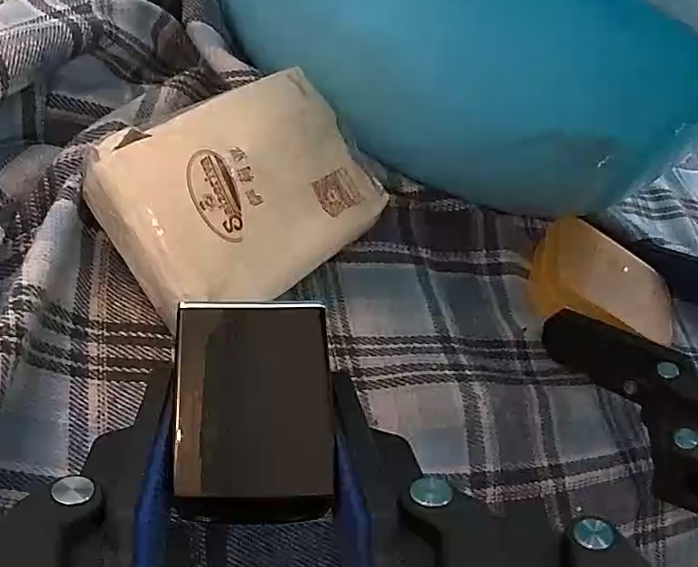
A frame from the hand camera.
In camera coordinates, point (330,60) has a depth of 6.2 inches.
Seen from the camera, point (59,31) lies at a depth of 5.2 inches.
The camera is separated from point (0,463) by 4.0 inches.
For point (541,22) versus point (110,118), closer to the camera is point (541,22).
